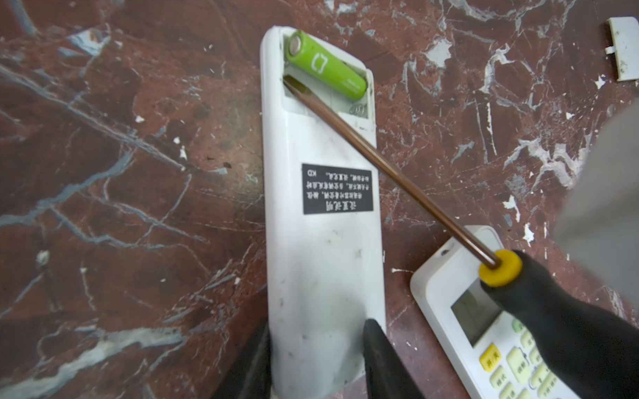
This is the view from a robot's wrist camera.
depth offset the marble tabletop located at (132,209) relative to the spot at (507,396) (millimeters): -25
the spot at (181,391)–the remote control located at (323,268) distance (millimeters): 77
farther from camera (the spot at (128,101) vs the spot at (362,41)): spot at (362,41)
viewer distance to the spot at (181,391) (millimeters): 95
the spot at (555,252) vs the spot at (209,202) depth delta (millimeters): 59
